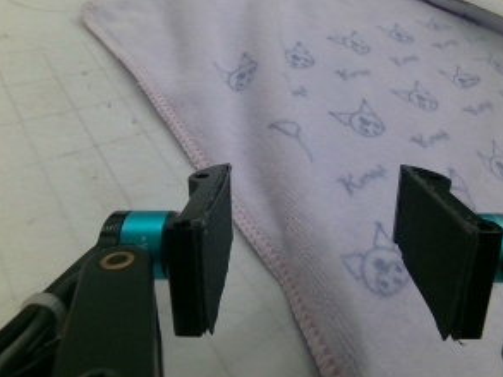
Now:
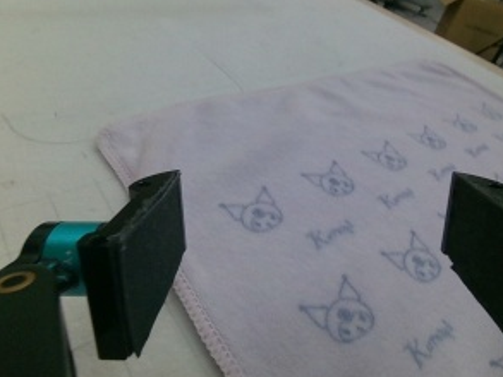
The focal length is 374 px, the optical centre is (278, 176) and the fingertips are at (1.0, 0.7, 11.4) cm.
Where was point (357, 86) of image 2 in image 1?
out of view
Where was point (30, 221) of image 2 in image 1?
[25, 64]
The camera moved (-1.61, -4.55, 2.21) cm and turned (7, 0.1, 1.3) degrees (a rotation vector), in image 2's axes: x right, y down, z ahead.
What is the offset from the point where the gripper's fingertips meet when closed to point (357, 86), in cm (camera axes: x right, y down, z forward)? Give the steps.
Match in image 1: out of view, so can't triangulate
Depth by eye ≈ 32.0 cm
Right of the camera = (x − centre x) × depth / focal length = (357 − 278) × 32.0 / 374 = 6.8 cm
Down from the camera = (y − centre y) × depth / focal length = (86 − 176) × 32.0 / 374 = -7.7 cm
From the fingertips = (right, down, depth) − fingertips = (6.8, -7.7, 32.0) − (1.0, 0.7, 11.4) = (5.8, -8.4, 20.6) cm
If I closed now, would that point be between the fingertips? no
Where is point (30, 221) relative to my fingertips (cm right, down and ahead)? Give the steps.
Match in image 1: (25, 64)
Lens distortion: small
Without the rotation = (25, 64) rotated by (-7, -0.1, -1.3) degrees = (29, 118)
Disparity in y = 118 − 221 = -103 px
Pixels from centre = 118 − 176 = -58 px
Depth = (focal length × move down − pixels from centre × move ahead) / disparity = (374 × (-4.55) − (-58) × 2.21) / (-103) = (-1701.7 − (-128.18)) / (-103) = -1573.52 / (-103) = 15.3 cm
Right of the camera = (x − centre x) × depth / focal length = (30 − 278) × 15.3 / 374 = -10.1 cm
Down from the camera = (y − centre y) × depth / focal length = (221 − 176) × 15.3 / 374 = 1.8 cm
From the fingertips = (right, down, depth) − fingertips = (-10.1, 1.8, 15.3) − (1.0, 0.7, 11.4) = (-11.1, 1.1, 3.9) cm
If I closed now, would that point be between the fingertips? no
